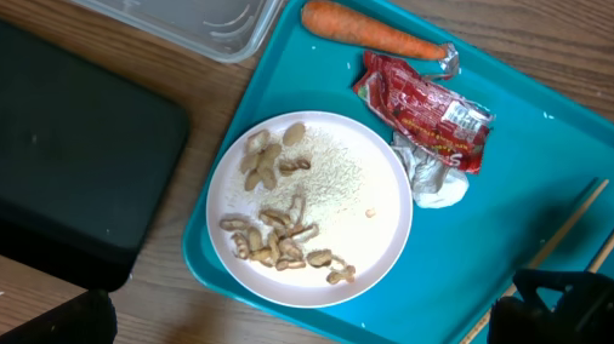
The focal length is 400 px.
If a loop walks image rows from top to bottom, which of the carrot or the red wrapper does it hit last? The red wrapper
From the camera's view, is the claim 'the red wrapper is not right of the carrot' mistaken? Yes
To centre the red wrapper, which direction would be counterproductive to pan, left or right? Left
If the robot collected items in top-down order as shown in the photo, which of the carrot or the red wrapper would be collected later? The red wrapper
